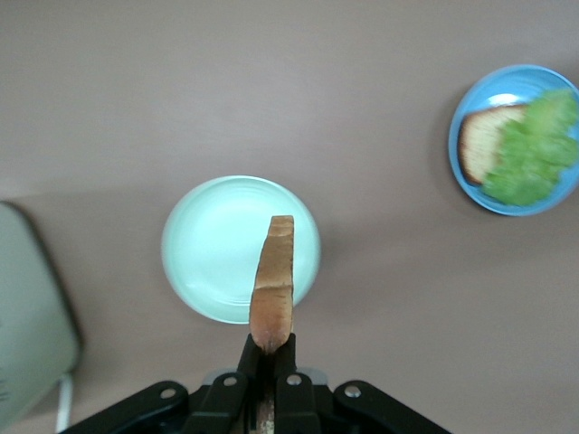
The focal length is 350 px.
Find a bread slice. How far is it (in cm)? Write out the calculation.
Pixel: (479, 136)
Opposite edges: (463, 171), (500, 106)
Size in pixels = sqrt((500 - 463)**2 + (171 - 106)**2) = 75 px
Real size ~ 9.8 cm
Distance from the camera = focal length * real size / size in pixels = 350 * 9.8 / 75 = 45.7 cm
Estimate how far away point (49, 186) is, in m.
0.454
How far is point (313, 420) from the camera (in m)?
0.090
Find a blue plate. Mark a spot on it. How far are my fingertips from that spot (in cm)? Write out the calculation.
Where the fingertips would meet: pixel (270, 353), depth ~ 16.4 cm
Blue plate: pixel (215, 228), depth ~ 47.1 cm
Forward = object depth - fingertip depth = 47.1 - 16.4 = 30.7 cm
Right of the fingertips ~ -9.2 cm
Down from the fingertips ~ -5.2 cm
Distance = sqrt(forward**2 + right**2 + down**2) = sqrt(30.7**2 + (-9.2)**2 + (-5.2)**2) = 32.5 cm
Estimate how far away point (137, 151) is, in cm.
45.6
